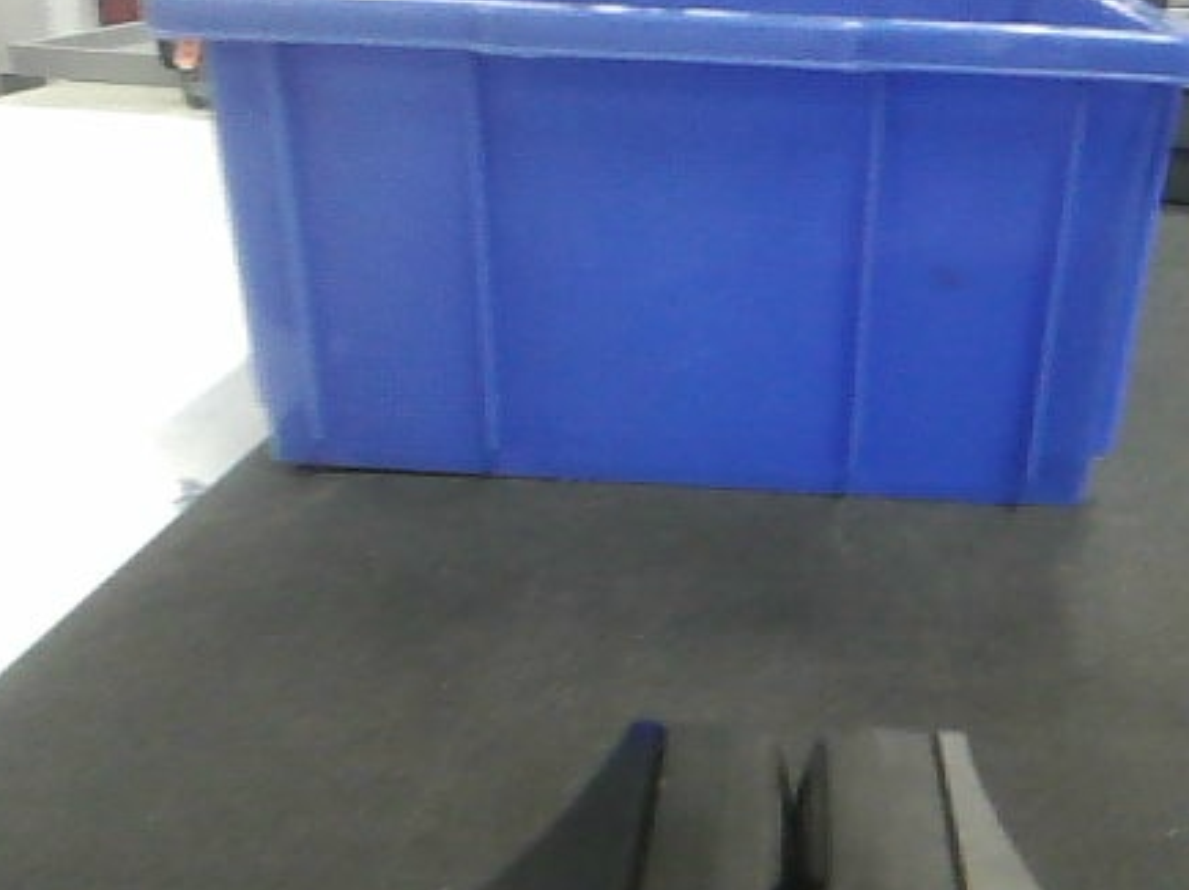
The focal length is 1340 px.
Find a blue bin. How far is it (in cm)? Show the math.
Location: (593, 209)
Endpoints: (229, 190), (1148, 240)
Size in pixels = sqrt((1148 - 229)^2 + (240 - 190)^2) = 920 px
Real size: about 31.9 cm
Distance from the camera = focal length * real size / size in pixels = 1340 * 31.9 / 920 = 46.5 cm
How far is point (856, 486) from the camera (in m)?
0.513
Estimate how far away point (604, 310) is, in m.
0.483
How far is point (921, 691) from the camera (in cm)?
39.2
